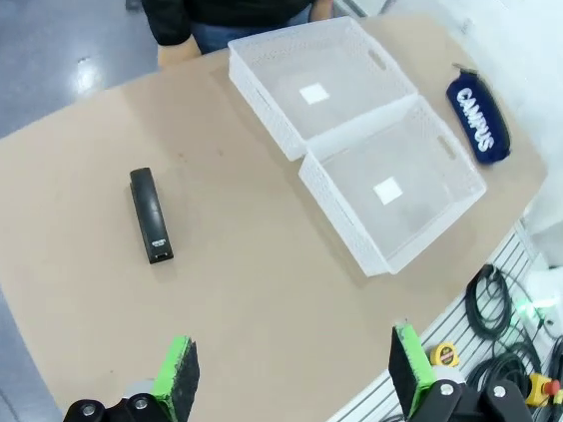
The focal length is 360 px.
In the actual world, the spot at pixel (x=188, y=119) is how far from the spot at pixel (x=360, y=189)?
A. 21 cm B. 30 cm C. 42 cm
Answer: B
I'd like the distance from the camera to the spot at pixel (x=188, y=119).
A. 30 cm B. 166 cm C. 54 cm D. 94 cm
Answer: C
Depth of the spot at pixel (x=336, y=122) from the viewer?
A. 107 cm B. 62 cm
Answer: B
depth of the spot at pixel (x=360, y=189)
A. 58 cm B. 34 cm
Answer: A
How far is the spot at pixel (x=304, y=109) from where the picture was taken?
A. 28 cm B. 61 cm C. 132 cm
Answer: B
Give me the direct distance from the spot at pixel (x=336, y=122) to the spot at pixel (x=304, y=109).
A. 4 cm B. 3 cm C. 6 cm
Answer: C
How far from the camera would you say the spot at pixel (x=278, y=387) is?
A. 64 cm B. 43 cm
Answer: B
